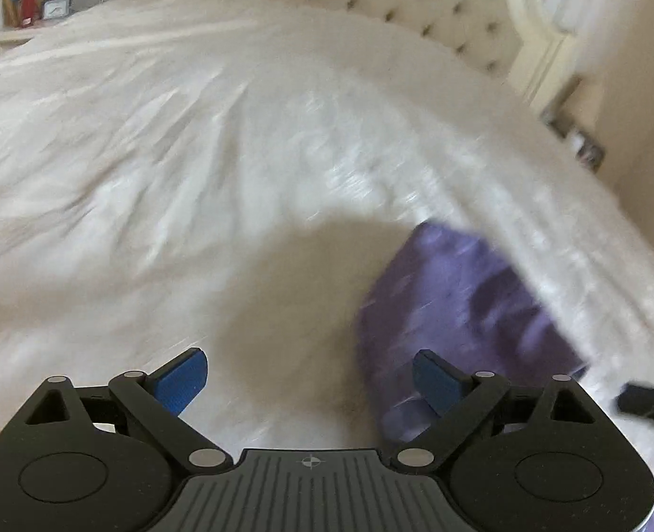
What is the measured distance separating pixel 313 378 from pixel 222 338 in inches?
2.61

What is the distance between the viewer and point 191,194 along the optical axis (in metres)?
0.296

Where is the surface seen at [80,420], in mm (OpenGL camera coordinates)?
(-57, -36, -62)

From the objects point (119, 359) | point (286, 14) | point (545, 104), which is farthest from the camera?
point (545, 104)

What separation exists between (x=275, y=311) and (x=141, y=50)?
0.512 metres

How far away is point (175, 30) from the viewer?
22.16 inches

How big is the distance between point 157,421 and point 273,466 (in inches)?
1.25

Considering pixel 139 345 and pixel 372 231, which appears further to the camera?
pixel 372 231

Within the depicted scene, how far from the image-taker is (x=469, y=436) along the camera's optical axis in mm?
67

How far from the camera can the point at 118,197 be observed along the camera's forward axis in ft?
0.856

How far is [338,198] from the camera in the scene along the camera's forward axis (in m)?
0.362

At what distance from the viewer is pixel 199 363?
127mm

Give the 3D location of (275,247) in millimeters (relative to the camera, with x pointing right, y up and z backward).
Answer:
(-43, 15, -298)

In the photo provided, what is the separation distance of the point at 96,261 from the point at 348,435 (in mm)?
216

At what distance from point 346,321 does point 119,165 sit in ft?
0.823

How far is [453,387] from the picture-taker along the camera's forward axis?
10.4 cm

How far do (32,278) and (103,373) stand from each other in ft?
0.313

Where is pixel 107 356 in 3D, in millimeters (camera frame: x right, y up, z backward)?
(-137, -56, -186)

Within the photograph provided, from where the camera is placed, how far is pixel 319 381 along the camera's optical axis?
0.230m

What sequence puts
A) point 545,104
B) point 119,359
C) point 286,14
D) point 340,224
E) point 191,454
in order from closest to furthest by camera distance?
point 191,454, point 119,359, point 340,224, point 286,14, point 545,104

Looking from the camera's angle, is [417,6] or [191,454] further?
[417,6]

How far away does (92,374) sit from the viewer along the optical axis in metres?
0.174
